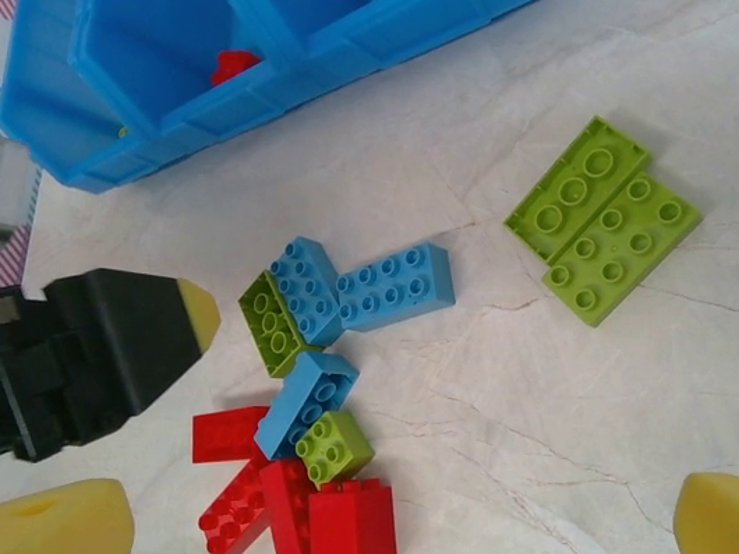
Prompt: does the tool need to go right to center on the light blue lego near (317, 387)
Response: No

Prompt: What two moves in the plane at right angles to the fingers would put the TCP in line with the red studded plastic brick near (350, 512), in mm?
Response: left by 23, down by 141

Prompt: What direction, left or right, puts the gripper in line with the green brick near (642, 225)?
Response: right

